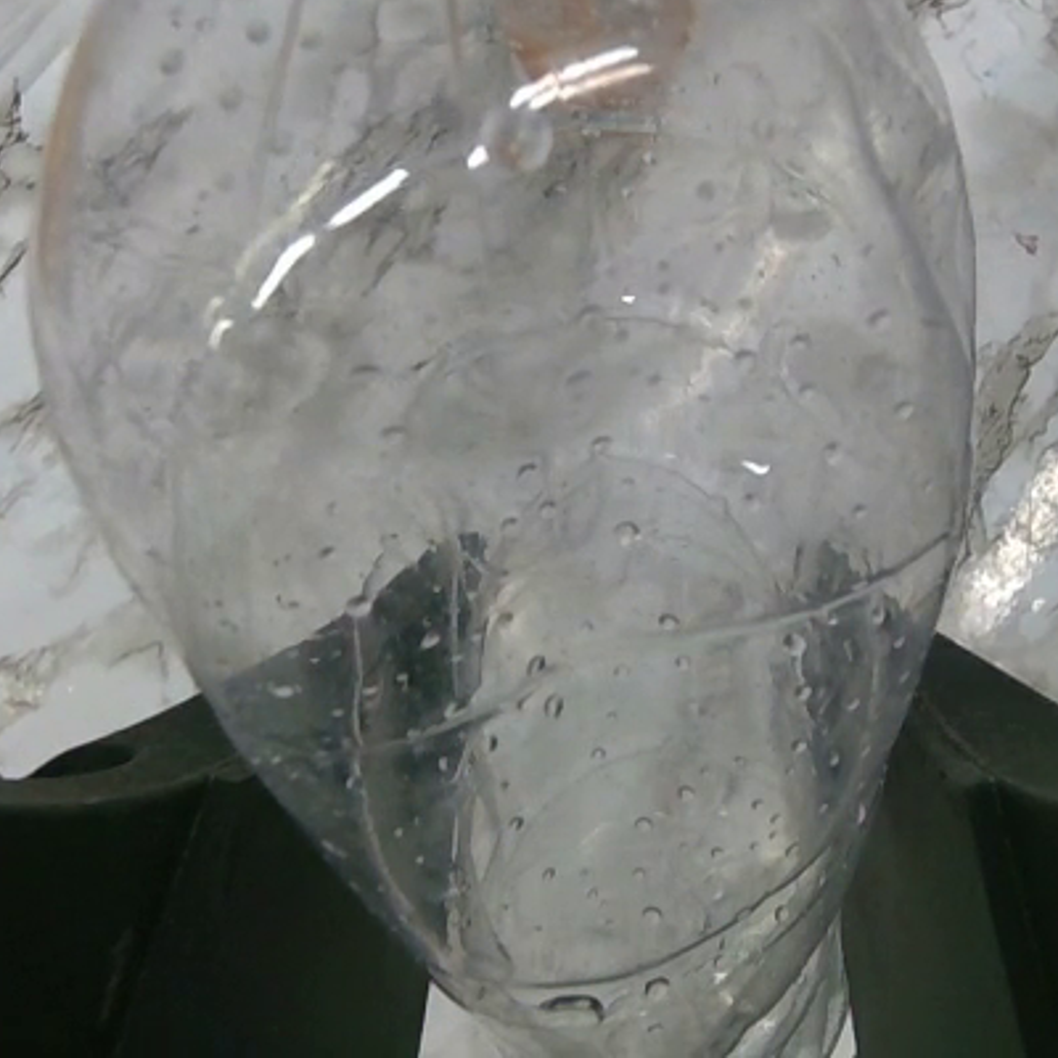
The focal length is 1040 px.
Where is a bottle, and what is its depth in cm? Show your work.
Pixel: (506, 249)
Edges: (56, 423), (966, 423)
Apparent size = 966 − 56 = 910 px
Real size ≈ 30.3 cm
Depth = focal length × real size / apparent size = 1040 × 30.3 / 910 = 34.6 cm
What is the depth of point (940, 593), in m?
0.343
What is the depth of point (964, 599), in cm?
33.9
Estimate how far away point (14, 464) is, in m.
0.336
